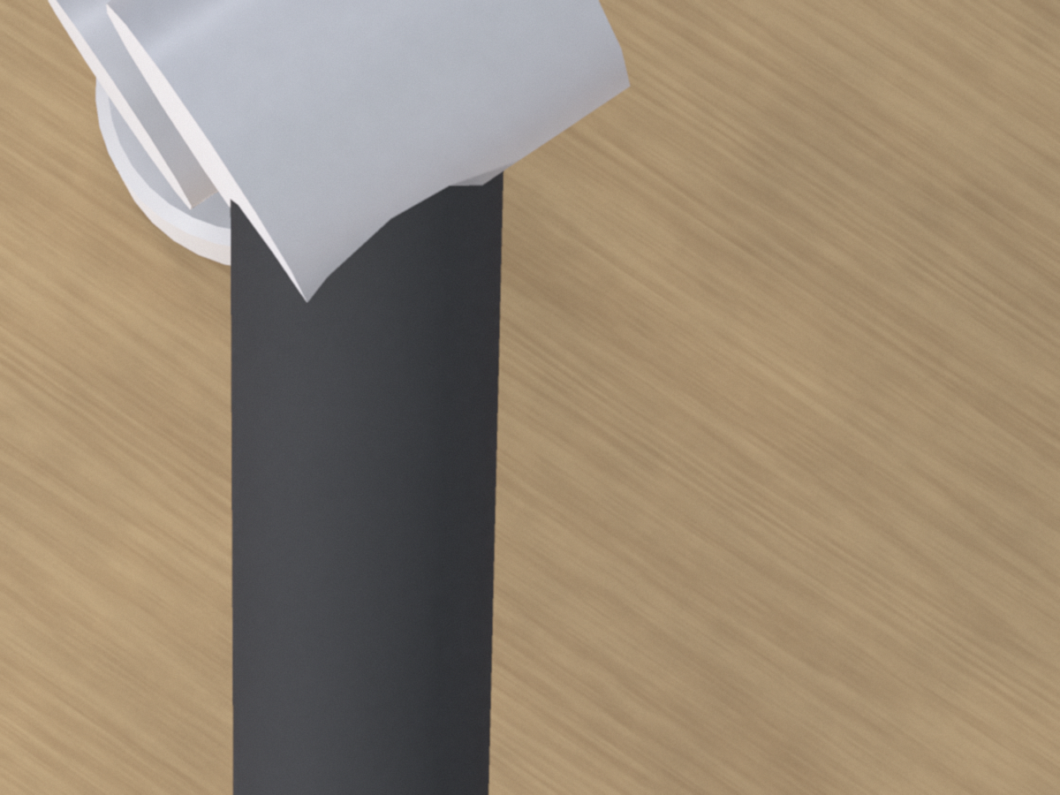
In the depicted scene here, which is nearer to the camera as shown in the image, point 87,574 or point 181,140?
point 181,140

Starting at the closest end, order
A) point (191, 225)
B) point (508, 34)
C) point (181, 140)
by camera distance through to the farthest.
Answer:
point (508, 34)
point (181, 140)
point (191, 225)

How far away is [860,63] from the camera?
3.082ft

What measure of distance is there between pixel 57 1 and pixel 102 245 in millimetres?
136

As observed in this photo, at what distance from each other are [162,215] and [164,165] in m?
0.078

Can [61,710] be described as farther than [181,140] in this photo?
Yes

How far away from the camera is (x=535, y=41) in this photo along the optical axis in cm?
61.7

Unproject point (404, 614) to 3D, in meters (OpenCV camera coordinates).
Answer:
(-0.026, 0.045, 0.656)

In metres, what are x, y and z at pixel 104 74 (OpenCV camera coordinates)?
(-0.109, -0.082, 0.815)

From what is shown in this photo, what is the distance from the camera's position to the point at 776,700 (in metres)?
0.907

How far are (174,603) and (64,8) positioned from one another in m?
0.191

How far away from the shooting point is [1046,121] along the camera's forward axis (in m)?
0.936

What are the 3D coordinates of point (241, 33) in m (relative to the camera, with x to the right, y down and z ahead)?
(-0.055, -0.069, 0.608)

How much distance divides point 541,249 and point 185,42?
0.329 m

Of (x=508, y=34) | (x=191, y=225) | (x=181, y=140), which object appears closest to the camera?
(x=508, y=34)

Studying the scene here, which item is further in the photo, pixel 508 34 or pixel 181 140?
pixel 181 140

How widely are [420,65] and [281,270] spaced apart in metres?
0.053

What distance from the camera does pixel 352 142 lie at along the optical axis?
61.0 centimetres

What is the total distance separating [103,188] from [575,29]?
1.121 ft

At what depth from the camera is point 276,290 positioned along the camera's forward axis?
63.7 centimetres

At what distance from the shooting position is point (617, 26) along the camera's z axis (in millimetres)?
942

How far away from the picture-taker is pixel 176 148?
0.808 meters

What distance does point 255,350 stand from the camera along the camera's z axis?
2.121 ft
